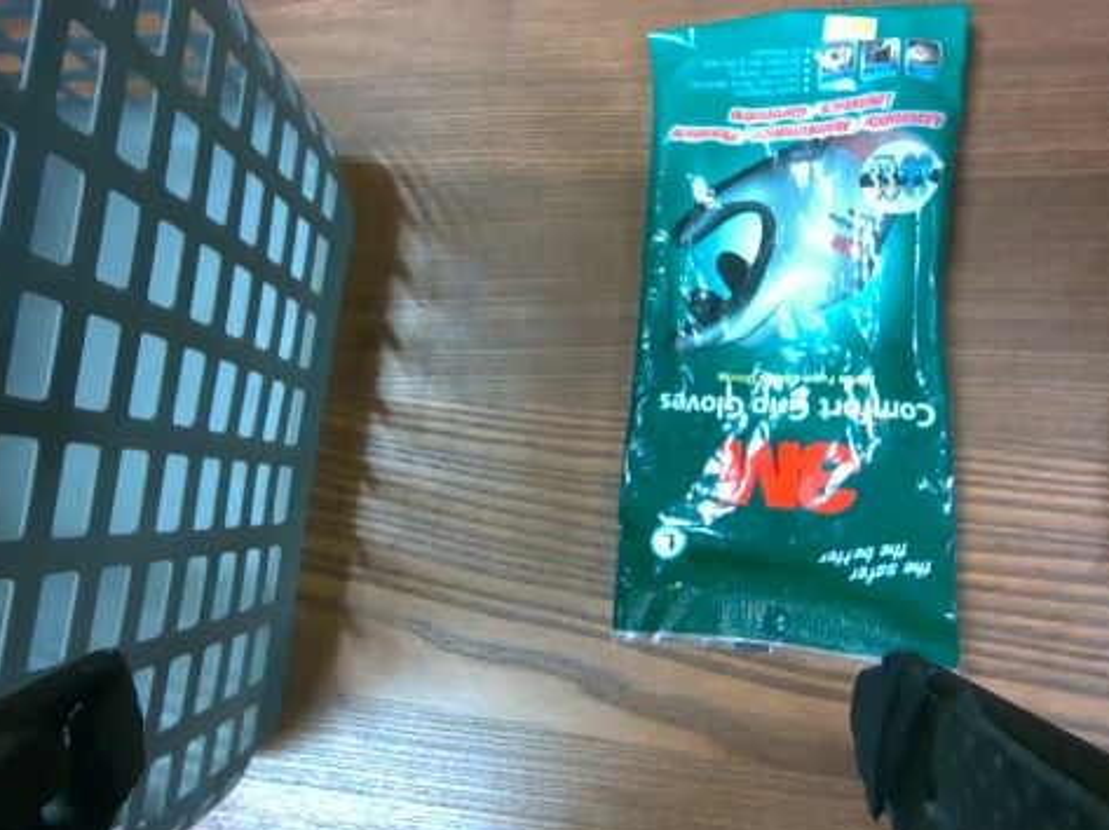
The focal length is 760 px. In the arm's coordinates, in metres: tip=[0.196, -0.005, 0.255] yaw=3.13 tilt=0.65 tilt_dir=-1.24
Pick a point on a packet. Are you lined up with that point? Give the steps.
Packet: at (791, 460)
Spot straight below the gripper: (646, 581)
Offset right in the picture ≈ 0.063 m
Offset up in the picture ≈ 0.053 m
Picture right, in the arm's axes = (cos(yaw), sin(yaw)) = (cos(3.13), sin(3.13)) = (-1.000, 0.012)
Picture up, in the arm's axes = (-sin(yaw), cos(yaw)) = (-0.012, -1.000)
Move = offset right × picture right + offset up × picture up = 0.063 × (-1.000, 0.012) + 0.053 × (-0.012, -1.000) = (-0.064, -0.052) m
Target = tip + move = (0.196, -0.005) + (-0.064, -0.052) = (0.132, -0.057) m
Length of the move = √((-0.064)² + (-0.052)²) = 0.082 m
Lined up (within 0.02 m)? 0.082 ≥ 0.02, so no
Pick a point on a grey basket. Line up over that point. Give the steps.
Grey basket: at (66, 226)
Spot straight below the gripper: (646, 581)
Offset right in the picture ≈ -0.134 m
Offset up in the picture ≈ 0.098 m
Picture right, in the arm's axes = (cos(yaw), sin(yaw)) = (cos(3.13), sin(3.13)) = (-1.000, 0.012)
Picture up, in the arm's axes = (-sin(yaw), cos(yaw)) = (-0.012, -1.000)
Move = offset right × picture right + offset up × picture up = -0.134 × (-1.000, 0.012) + 0.098 × (-0.012, -1.000) = (0.133, -0.100) m
Target = tip + move = (0.196, -0.005) + (0.133, -0.100) = (0.329, -0.105) m
Length of the move = √(0.133² + (-0.100)²) = 0.166 m
Lined up before the move (within 0.02 m)? 0.166 ≥ 0.02, so no
